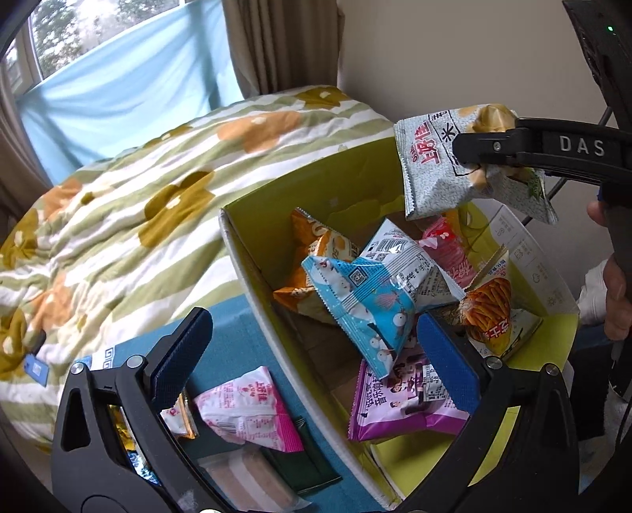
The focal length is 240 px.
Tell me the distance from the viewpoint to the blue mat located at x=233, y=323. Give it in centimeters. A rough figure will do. 27 cm, roughly.
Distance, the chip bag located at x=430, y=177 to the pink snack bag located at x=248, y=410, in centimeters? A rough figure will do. 24 cm or so.
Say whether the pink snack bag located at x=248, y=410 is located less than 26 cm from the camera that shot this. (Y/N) Y
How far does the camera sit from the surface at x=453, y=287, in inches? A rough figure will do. Close to 7 in.
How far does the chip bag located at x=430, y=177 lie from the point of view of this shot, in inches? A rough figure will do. Looks like 5 in.
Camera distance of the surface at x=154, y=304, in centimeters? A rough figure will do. It's roughly 44 cm from the lens.
